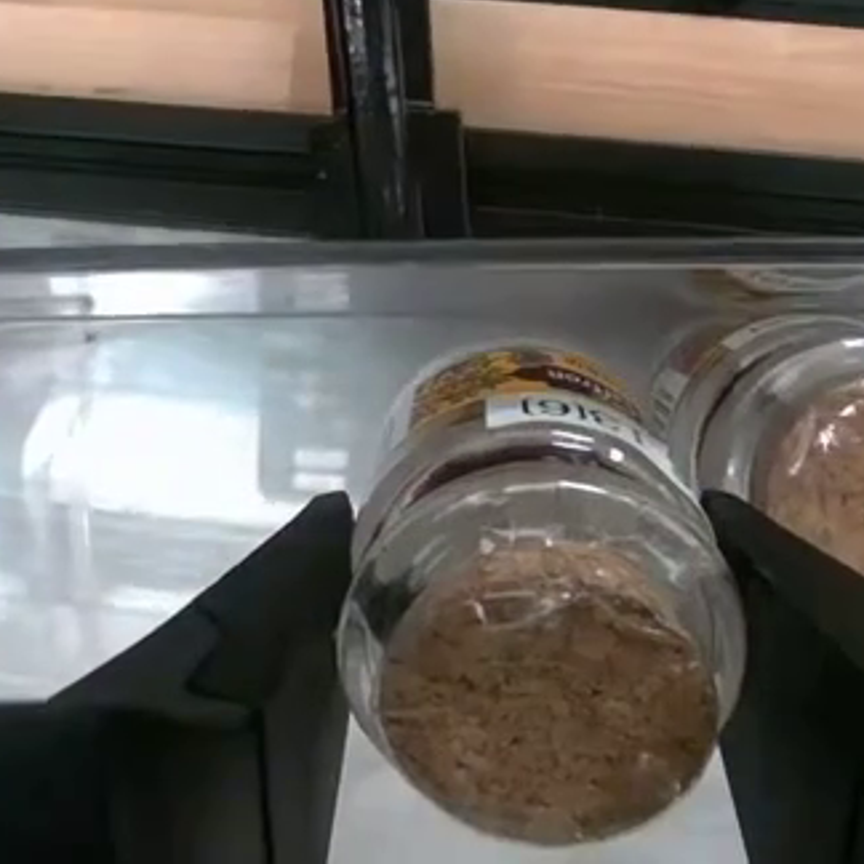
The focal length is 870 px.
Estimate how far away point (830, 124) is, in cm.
15.7
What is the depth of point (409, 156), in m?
0.132
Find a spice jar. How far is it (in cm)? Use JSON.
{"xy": [545, 614], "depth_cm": 7.0}
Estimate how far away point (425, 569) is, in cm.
7.5
